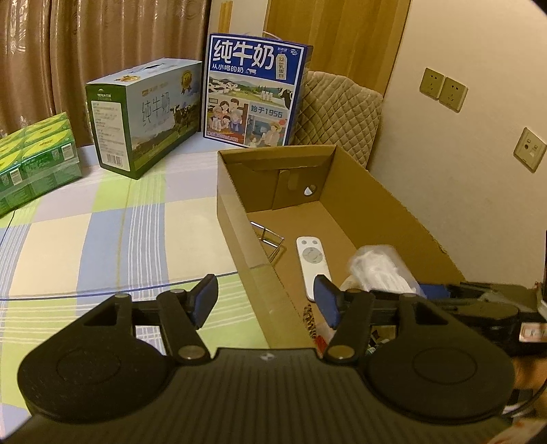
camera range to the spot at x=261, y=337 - 29.5 centimetres
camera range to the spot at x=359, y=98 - 70.7 centimetres
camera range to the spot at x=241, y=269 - 33.2 centimetres
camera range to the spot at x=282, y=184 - 43.6 centimetres
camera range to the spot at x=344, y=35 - 59.4 centimetres
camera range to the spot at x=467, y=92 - 50.6 centimetres
